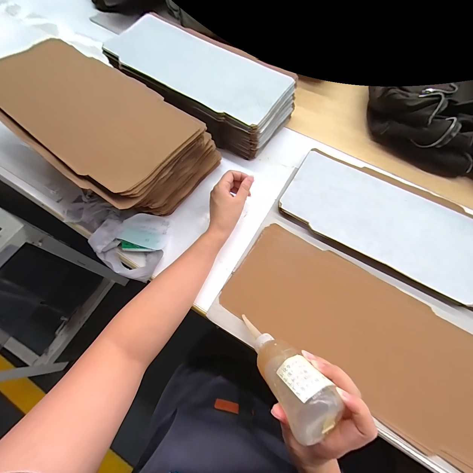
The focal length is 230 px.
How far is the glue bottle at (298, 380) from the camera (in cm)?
29.2
